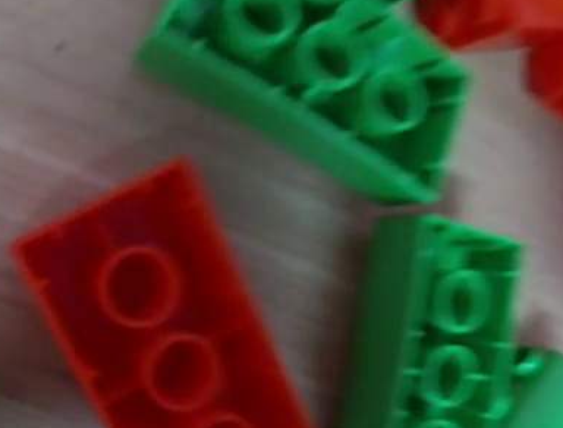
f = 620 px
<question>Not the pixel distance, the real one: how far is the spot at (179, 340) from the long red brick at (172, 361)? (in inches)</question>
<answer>0.2 inches.</answer>
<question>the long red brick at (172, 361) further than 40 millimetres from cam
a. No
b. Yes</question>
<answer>b.</answer>
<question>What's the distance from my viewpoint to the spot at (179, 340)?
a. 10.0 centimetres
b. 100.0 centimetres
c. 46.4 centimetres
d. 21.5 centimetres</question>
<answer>a.</answer>
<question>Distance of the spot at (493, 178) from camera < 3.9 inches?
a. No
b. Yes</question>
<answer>a.</answer>
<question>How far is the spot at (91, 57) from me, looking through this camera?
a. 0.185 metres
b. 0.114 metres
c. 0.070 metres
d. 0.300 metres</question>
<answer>b.</answer>
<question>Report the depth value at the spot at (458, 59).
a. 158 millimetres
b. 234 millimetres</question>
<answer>a.</answer>
